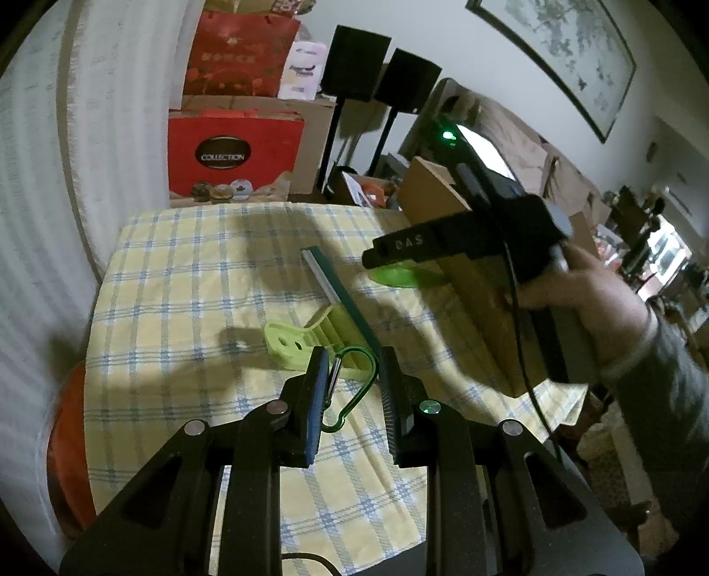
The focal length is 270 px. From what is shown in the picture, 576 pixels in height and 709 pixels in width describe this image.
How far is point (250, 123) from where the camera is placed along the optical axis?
1.354 ft

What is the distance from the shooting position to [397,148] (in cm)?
100.0

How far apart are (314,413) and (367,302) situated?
0.195 m

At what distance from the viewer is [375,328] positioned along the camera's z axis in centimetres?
24.8

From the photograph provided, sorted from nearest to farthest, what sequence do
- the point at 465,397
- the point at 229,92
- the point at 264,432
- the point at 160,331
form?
the point at 264,432 → the point at 160,331 → the point at 465,397 → the point at 229,92

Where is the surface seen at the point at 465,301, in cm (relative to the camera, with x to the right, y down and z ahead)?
(13.1, 1.7, 30.6)

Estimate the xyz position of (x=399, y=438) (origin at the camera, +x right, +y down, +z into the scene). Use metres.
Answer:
(0.012, 0.042, 0.067)

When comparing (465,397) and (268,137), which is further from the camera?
(268,137)

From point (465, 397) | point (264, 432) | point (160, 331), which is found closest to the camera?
point (264, 432)

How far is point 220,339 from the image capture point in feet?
0.622

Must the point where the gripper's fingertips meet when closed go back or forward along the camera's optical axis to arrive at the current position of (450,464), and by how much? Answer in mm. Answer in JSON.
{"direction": "back", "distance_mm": 80}

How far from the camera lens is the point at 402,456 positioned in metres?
0.062

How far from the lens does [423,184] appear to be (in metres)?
0.348

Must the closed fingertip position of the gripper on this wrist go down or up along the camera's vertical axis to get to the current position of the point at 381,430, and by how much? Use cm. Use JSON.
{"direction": "down", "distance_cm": 7.2}

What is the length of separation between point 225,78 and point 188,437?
613 millimetres

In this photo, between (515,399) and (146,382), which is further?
(515,399)

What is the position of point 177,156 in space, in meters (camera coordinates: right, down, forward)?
(-0.332, -0.243, 0.382)

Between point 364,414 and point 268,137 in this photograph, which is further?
point 268,137

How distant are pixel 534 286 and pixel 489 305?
13.0cm

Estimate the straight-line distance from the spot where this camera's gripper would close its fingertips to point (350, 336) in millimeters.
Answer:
94

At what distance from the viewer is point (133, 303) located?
174 millimetres

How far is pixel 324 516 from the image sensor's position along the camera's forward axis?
12.9cm

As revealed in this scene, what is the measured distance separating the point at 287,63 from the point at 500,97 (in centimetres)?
112.5

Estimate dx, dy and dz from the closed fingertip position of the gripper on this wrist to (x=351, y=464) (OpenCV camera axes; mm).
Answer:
(-3, 88, 30)

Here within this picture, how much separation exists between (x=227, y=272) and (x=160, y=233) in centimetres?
9.9

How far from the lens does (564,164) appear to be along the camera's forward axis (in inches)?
46.19
